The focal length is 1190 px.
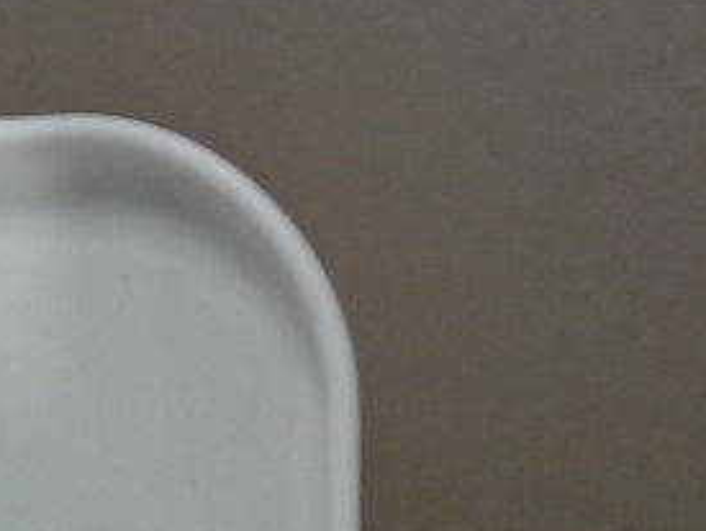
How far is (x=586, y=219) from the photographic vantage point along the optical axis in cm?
22.5

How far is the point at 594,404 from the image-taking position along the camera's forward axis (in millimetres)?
225

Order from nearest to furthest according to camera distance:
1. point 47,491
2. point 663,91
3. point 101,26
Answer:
1. point 47,491
2. point 663,91
3. point 101,26

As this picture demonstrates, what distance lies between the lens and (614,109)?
223 millimetres

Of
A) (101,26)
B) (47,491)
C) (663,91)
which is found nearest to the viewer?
(47,491)

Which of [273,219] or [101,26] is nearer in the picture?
[273,219]

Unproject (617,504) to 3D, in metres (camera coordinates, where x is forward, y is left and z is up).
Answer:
(0.225, -0.049, -0.045)

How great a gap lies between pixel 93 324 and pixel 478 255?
7.8 centimetres

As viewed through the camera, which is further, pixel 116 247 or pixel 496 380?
pixel 496 380

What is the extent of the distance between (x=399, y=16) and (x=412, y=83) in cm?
1.3

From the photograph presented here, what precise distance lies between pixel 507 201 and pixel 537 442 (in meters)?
0.046

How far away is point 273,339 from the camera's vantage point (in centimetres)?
18.4

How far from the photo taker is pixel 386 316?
0.764 ft

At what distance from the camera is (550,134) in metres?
0.226

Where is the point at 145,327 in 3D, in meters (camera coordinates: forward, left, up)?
(0.186, 0.033, -0.010)

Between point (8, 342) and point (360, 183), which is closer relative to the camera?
point (8, 342)

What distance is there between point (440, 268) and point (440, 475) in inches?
1.59

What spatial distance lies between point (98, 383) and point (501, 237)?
8.4 cm

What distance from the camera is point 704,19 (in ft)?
0.722

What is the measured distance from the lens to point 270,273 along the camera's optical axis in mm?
183

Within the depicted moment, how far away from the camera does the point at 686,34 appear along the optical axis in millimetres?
221

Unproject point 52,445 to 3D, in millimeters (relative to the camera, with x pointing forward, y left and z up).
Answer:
(185, 48, -29)
